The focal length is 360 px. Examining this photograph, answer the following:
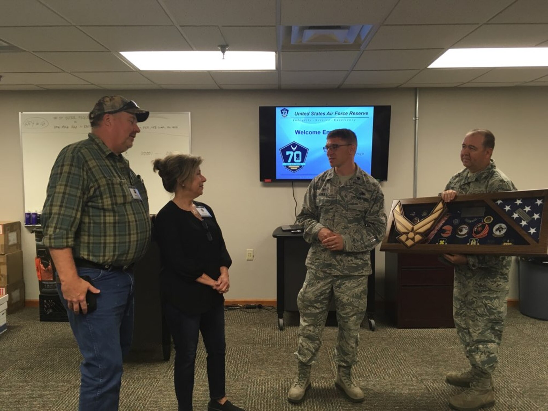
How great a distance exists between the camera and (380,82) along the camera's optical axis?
11.0 feet

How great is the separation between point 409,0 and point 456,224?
1206 millimetres

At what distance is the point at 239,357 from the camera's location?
266cm

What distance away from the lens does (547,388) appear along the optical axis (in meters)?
2.20

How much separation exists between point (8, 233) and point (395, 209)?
12.1ft

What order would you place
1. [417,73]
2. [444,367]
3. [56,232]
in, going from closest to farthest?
[56,232] → [444,367] → [417,73]

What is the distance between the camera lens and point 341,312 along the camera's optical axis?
2.04 meters

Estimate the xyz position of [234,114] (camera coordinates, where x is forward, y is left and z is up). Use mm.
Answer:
(3713, 408, 946)

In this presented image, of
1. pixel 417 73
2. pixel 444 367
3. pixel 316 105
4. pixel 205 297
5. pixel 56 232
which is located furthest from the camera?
pixel 316 105

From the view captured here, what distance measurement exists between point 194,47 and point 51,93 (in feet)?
7.00

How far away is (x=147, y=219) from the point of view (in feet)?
5.08

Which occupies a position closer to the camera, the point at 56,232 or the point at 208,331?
the point at 56,232

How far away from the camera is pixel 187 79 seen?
322 cm

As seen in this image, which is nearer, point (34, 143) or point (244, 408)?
point (244, 408)

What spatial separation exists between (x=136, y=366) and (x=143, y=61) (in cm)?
229

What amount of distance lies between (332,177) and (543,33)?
1671mm

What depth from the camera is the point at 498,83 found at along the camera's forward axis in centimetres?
340

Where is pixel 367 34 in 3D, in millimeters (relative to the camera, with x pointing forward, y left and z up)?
(2287, -599, 1098)

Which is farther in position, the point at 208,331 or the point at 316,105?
the point at 316,105

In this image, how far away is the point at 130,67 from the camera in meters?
2.88

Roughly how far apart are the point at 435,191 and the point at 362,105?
1199 mm

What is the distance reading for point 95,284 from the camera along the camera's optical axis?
1.37m

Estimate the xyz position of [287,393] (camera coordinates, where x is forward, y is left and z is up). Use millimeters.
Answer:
(2158, -82, -1139)
